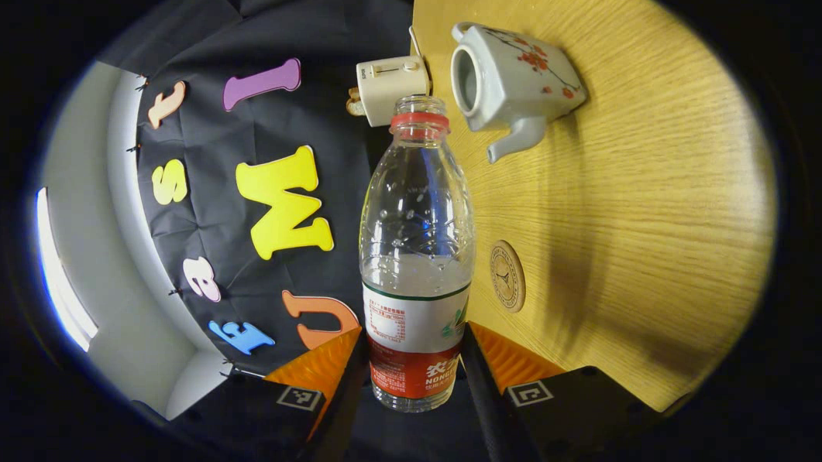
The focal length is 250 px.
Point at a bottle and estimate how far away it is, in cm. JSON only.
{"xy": [416, 219], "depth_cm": 9.8}
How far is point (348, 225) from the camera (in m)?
0.635
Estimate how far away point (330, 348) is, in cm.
10.6
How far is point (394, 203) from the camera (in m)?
0.100
